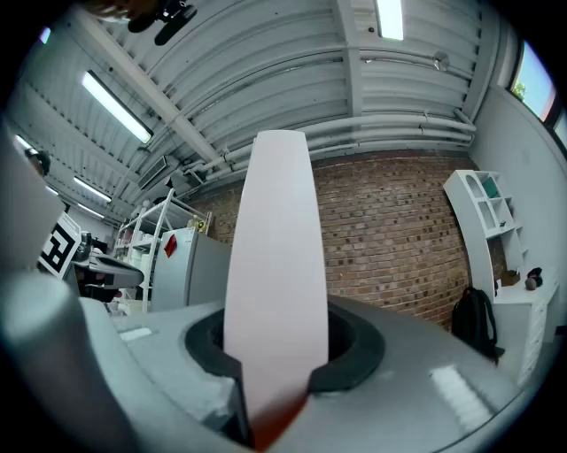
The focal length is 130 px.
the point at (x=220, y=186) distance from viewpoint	204.2 cm.
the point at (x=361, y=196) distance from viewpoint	121.0 cm.
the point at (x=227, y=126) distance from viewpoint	149.6 cm.
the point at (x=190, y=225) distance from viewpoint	102.5 cm.
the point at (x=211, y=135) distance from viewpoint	158.2 cm.
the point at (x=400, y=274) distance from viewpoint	84.1 cm.
